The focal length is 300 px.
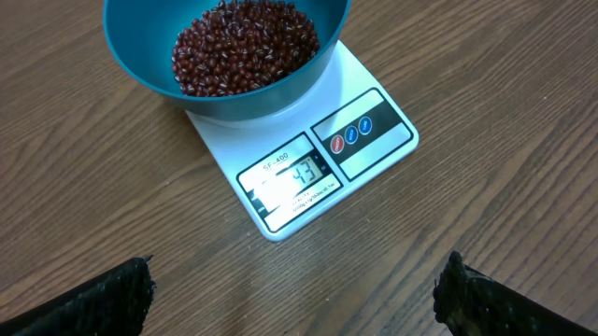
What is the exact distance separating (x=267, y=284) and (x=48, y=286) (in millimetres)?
183

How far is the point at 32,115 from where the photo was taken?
0.996ft

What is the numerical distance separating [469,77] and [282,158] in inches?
7.59

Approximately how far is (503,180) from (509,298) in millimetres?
217

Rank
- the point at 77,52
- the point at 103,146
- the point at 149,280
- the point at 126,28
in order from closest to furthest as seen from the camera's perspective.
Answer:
the point at 149,280 < the point at 126,28 < the point at 103,146 < the point at 77,52

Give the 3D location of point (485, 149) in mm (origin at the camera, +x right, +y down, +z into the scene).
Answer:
(159, -16, 259)

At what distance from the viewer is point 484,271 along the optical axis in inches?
8.99

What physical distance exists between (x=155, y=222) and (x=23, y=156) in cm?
15.7

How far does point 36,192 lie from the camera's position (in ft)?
0.90

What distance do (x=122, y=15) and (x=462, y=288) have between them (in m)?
0.26

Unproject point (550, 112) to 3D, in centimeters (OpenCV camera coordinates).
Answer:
(22.2, -5.0, 26.6)

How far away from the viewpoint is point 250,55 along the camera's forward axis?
23.6 cm

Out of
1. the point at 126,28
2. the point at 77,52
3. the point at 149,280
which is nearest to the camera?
the point at 149,280

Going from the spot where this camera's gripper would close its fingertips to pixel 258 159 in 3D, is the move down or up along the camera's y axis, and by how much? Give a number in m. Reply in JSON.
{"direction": "up", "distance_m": 0.042}

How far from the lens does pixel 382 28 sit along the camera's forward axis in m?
0.31

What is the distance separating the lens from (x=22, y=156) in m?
0.29

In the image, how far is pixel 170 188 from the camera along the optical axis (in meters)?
0.27

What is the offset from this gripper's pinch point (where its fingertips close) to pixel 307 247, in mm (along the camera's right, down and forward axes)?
(7, 29, 148)

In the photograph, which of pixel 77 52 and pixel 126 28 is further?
pixel 77 52

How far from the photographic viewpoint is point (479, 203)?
0.802ft

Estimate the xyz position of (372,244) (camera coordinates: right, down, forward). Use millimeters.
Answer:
(57, 60, 240)

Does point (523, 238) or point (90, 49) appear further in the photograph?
point (90, 49)

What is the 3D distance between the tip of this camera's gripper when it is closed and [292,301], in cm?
15.1

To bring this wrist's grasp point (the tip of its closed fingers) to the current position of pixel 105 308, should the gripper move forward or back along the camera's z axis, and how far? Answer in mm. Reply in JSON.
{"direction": "back", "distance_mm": 20}

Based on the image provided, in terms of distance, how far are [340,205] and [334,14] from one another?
0.484 ft

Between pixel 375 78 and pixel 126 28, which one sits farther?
pixel 375 78

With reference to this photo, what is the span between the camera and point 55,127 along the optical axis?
0.30m
